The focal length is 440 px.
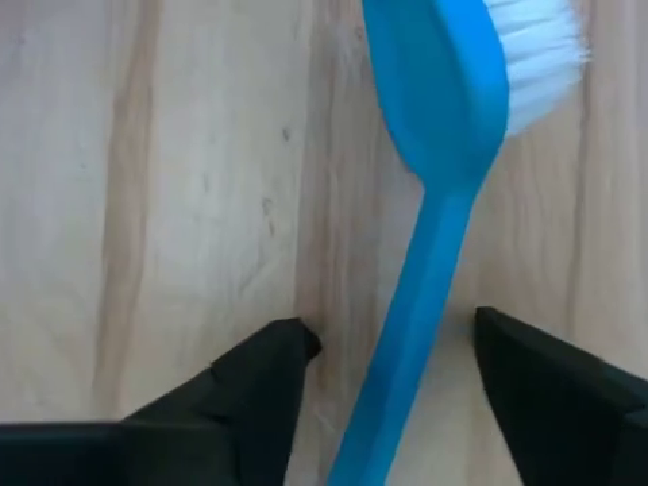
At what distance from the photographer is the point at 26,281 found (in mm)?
107

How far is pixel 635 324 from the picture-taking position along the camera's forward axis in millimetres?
104

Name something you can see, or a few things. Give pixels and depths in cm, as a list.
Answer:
- light-blue brush (439,161): 8.6 cm

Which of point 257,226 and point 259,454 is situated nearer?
point 259,454

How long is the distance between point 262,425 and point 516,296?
68mm

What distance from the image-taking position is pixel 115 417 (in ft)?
0.351

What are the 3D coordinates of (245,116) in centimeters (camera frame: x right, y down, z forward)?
(-1.9, -3.0, 10.5)

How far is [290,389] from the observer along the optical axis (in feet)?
0.293

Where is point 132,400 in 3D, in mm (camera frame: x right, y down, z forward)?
(-46, 38, 107)

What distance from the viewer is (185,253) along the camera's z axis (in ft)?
0.347

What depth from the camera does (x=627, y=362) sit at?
0.106 m

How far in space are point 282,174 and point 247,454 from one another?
0.201 feet

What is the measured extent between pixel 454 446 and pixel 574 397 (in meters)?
0.050

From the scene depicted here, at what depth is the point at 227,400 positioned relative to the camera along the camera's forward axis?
0.063 metres

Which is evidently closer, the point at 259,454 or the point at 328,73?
the point at 259,454

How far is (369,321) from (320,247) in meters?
0.021

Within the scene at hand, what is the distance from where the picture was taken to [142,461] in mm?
39
